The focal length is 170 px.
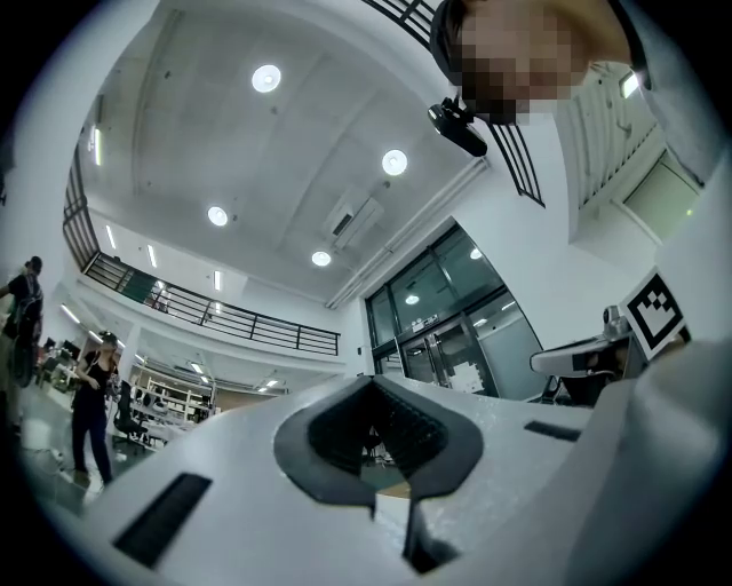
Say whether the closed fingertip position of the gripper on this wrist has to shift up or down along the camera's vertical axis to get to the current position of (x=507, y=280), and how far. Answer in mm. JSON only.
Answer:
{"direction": "up", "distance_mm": 220}

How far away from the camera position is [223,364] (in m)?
3.818

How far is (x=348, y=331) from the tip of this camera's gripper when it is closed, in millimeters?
5385

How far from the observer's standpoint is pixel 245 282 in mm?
4590

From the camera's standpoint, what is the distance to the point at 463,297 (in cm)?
313.2

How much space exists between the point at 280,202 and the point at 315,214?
102.3cm

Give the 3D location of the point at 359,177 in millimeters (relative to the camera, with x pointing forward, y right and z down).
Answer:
(4045, -201, -2958)

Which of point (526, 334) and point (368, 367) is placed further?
point (368, 367)

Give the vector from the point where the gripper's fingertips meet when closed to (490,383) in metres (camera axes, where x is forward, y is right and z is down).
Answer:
(2.169, 1.995, 1.467)

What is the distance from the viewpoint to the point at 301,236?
504.0cm

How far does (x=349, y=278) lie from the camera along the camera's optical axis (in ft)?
19.905

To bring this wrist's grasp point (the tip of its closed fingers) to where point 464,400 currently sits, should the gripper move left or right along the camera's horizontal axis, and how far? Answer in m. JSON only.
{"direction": "right", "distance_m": 0.036}

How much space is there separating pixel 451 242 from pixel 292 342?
4.967m

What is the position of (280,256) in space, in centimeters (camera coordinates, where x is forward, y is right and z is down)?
(535.6, -288.3, -114.0)

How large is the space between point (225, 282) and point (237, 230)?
5.289 feet

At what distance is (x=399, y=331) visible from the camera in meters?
4.270

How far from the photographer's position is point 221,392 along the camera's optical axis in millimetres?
4430

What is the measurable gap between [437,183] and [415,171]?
75.0cm

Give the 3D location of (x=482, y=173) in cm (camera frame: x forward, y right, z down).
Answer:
(323.4, 275.8, -283.8)

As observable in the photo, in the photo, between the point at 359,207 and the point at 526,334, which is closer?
the point at 526,334

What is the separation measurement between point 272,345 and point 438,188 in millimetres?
6158

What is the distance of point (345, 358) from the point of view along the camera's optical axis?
194.95 inches

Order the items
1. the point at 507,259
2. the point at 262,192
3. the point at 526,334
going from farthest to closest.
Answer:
1. the point at 262,192
2. the point at 507,259
3. the point at 526,334

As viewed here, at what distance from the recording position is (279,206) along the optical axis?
4245 mm

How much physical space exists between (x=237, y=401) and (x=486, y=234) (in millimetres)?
8697

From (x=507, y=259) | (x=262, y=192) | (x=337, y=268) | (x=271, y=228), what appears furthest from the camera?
(x=337, y=268)

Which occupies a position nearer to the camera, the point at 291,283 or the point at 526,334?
the point at 526,334
